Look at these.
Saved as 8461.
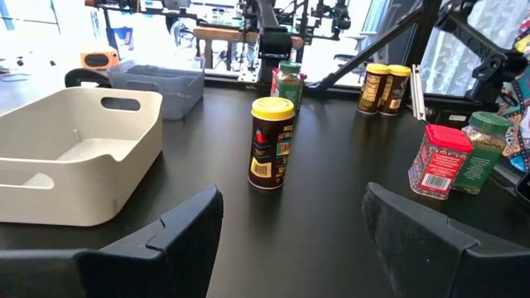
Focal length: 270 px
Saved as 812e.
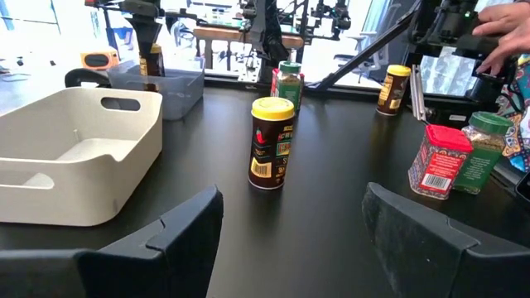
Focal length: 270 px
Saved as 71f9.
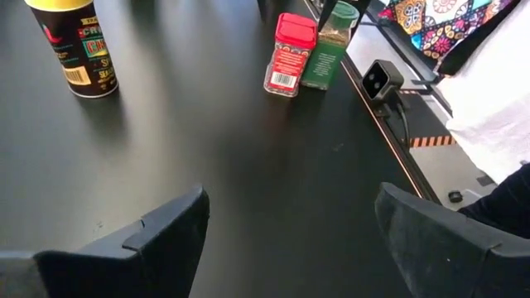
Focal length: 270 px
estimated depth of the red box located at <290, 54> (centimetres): 31.0
